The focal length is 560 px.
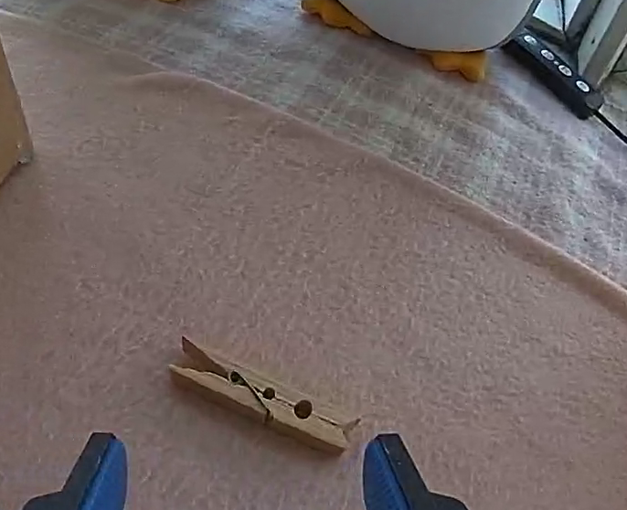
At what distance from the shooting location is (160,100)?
0.777 feet

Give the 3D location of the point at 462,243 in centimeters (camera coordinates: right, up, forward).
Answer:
(5.9, 0.5, 21.9)

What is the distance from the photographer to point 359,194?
8.83 inches

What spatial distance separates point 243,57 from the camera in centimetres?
26.5

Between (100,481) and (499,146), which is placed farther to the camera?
(499,146)

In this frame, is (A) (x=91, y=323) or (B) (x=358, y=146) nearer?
(A) (x=91, y=323)

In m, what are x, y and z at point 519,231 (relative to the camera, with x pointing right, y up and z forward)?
(0.087, 0.011, 0.228)

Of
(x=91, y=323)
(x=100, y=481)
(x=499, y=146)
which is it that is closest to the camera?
(x=100, y=481)

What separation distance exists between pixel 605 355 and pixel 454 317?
0.225 ft

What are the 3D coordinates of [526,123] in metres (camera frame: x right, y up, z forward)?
(0.112, 0.069, 0.275)

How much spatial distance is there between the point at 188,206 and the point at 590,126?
226mm

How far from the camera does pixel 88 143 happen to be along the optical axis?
0.714 ft

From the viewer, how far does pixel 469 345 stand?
19.5 cm

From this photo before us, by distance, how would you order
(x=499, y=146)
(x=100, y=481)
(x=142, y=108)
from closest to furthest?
(x=100, y=481)
(x=142, y=108)
(x=499, y=146)

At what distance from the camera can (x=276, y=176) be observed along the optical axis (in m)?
0.222

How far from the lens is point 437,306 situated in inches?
7.94

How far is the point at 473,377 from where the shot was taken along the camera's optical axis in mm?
188

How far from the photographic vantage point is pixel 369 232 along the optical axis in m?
0.214

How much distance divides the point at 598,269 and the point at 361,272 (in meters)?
0.113

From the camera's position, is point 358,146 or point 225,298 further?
point 358,146

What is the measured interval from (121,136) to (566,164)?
0.688ft

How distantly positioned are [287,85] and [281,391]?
152mm

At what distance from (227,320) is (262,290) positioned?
0.017 meters
